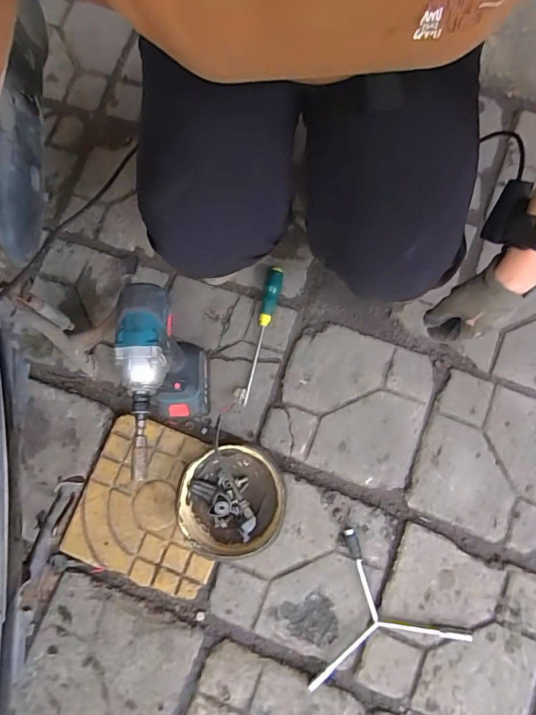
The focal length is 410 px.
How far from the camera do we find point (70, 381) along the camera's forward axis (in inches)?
28.73

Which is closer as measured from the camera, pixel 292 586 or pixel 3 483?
pixel 3 483

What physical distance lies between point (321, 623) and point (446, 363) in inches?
17.81

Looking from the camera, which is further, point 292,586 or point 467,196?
point 292,586

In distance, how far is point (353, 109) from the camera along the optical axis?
15.24 inches

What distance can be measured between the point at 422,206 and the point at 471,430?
420 mm

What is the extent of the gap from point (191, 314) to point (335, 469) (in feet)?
1.196

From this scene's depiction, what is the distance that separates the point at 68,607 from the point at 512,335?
824 millimetres

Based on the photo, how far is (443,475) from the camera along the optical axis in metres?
0.649

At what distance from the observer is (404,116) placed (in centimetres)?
37.7

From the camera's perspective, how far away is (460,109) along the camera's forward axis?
0.399 m

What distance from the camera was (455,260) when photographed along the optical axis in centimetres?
43.4

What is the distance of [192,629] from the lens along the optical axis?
2.062 ft

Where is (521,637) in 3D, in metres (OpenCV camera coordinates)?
(0.370, 0.409, 0.599)

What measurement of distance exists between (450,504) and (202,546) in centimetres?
38.7

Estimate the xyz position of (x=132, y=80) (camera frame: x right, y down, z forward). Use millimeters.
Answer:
(-262, -536, 809)

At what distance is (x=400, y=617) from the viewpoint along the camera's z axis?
61.3 cm

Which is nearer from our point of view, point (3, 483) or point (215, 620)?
point (3, 483)

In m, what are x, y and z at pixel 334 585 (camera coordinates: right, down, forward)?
(0.102, 0.351, 0.633)

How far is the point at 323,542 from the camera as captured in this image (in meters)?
0.642

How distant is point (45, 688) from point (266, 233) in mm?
721
